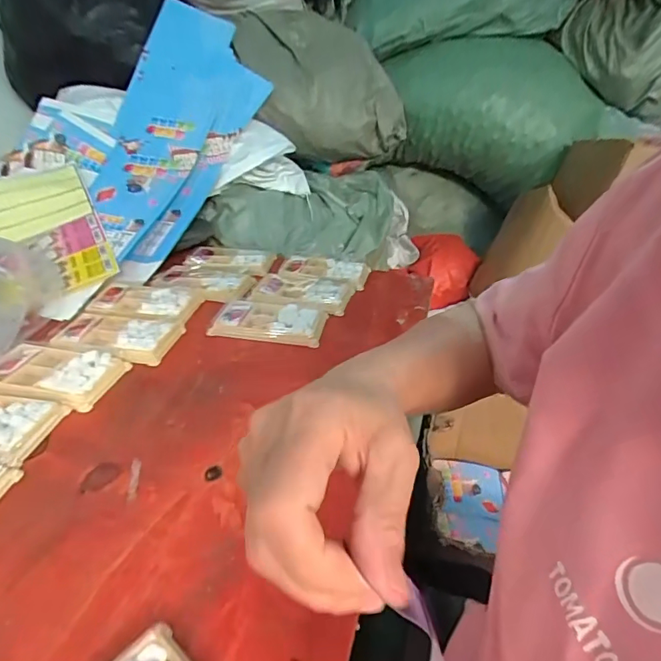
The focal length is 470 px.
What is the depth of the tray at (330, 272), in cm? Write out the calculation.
Edge pixels: (283, 262), (367, 278)
True size ≈ 13.1 cm
Size in pixels = √((367 − 283)² + (278 − 262)²) = 86 px
Distance = focal length × true size ÷ size in pixels = 470 × 13.1 ÷ 86 = 71.6 cm
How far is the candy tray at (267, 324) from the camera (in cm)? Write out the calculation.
Edge pixels: (215, 316), (323, 328)
True size ≈ 13.9 cm
Size in pixels = √((323 − 215)² + (328 − 316)²) = 109 px
Distance = focal length × true size ÷ size in pixels = 470 × 13.9 ÷ 109 = 59.9 cm
